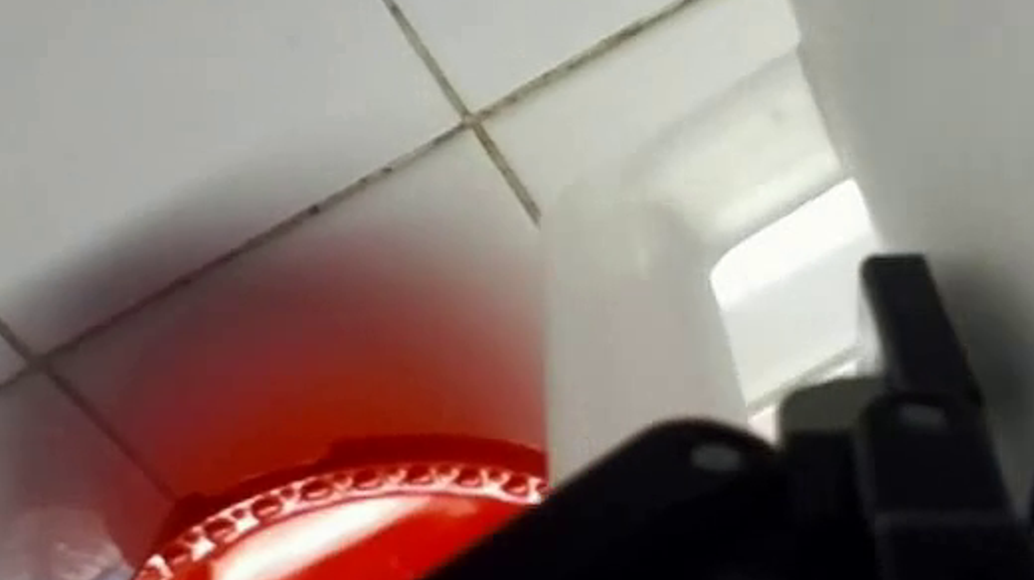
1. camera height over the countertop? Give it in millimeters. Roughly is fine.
291 mm
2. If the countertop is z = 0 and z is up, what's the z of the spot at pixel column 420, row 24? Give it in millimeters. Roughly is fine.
0 mm
